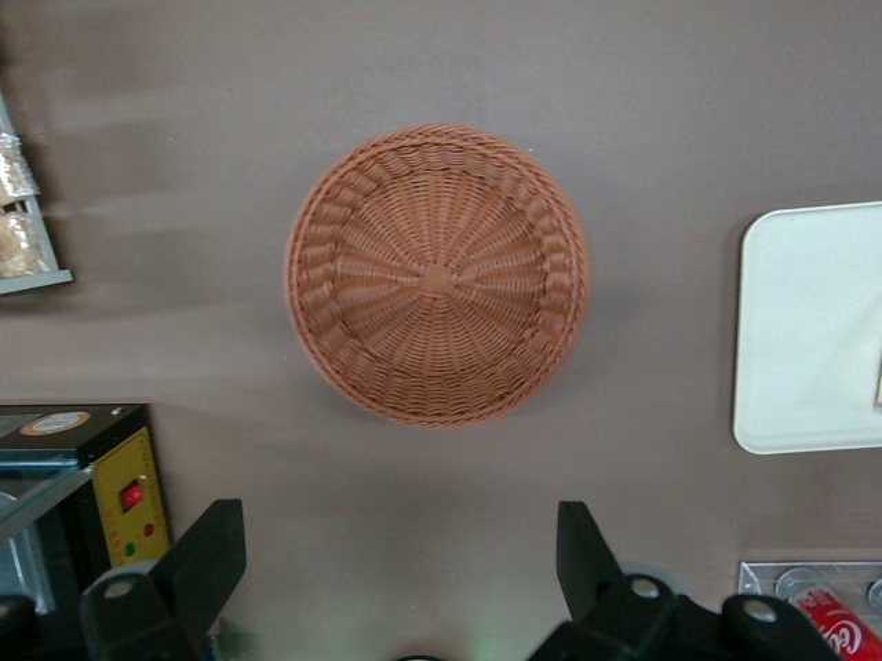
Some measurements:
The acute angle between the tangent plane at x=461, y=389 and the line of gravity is 46 degrees.
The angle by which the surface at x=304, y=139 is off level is 0 degrees.
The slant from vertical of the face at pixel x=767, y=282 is 89 degrees.
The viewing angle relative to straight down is 14 degrees.
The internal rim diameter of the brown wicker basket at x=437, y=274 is 274 mm.
